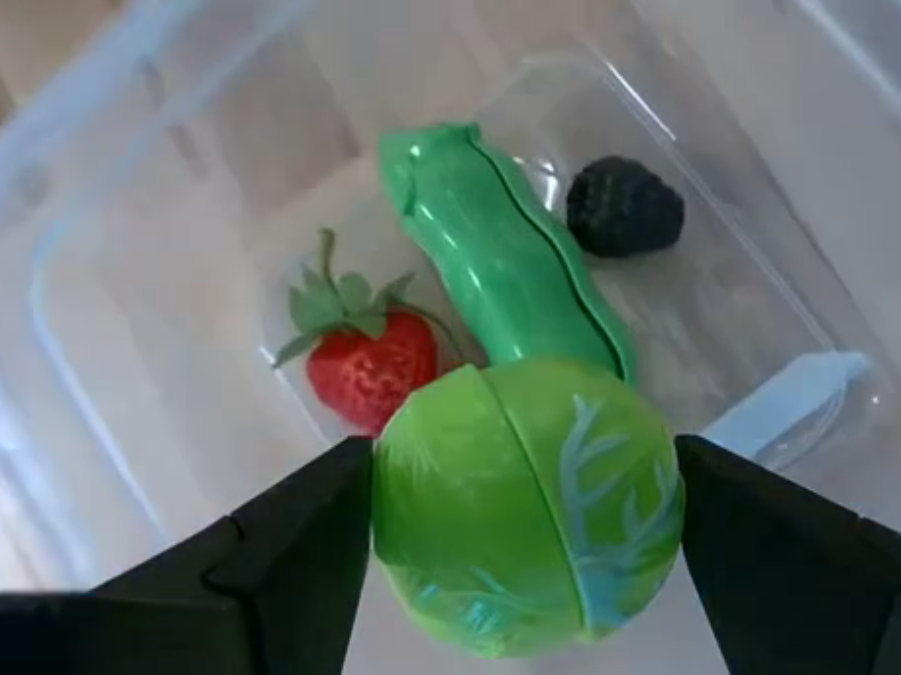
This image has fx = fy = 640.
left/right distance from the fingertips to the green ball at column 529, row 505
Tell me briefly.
Should be 0.3 cm to the left.

